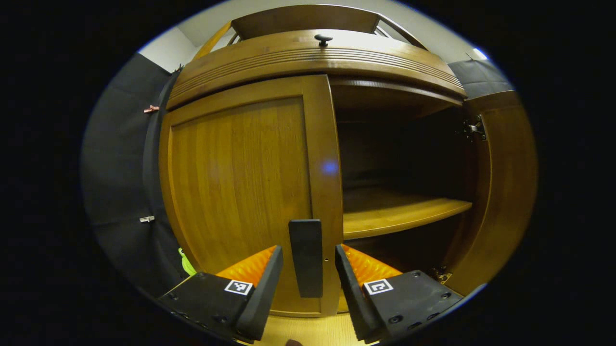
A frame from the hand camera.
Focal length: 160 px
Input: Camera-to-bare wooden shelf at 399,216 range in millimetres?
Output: Around 192 mm.
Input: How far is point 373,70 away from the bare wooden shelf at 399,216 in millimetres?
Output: Just about 241 mm.
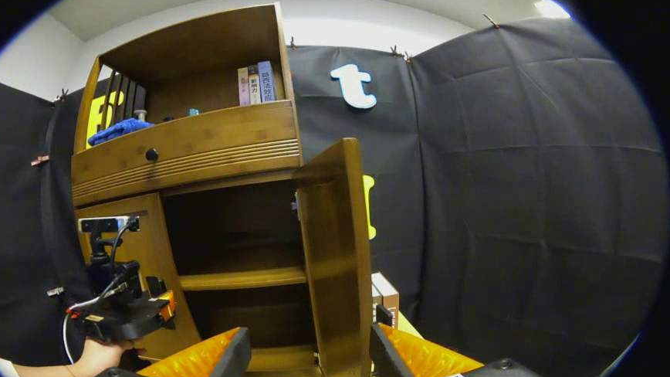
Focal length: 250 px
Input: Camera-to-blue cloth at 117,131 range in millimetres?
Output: Around 404 mm.
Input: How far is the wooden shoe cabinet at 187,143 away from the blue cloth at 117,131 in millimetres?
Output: Just about 235 mm.
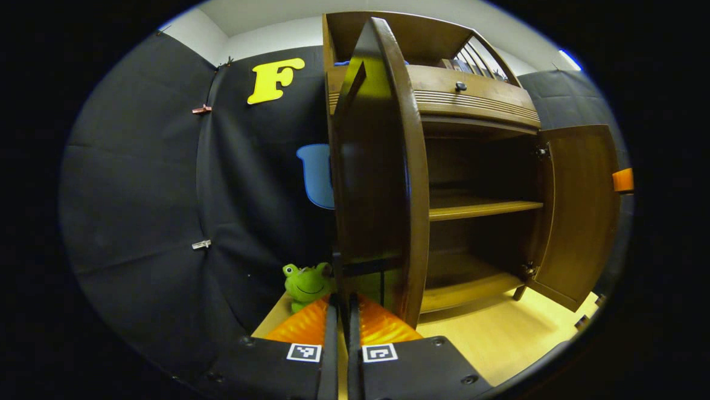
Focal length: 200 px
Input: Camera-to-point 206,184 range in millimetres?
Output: Around 694 mm.
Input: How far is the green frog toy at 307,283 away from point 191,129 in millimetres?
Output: Just about 889 mm.
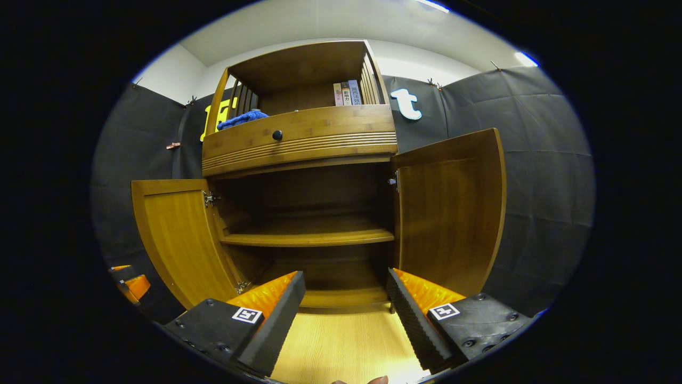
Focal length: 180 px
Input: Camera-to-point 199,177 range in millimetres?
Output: Around 394 mm.
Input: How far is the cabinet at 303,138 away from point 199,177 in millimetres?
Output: Just about 367 mm.
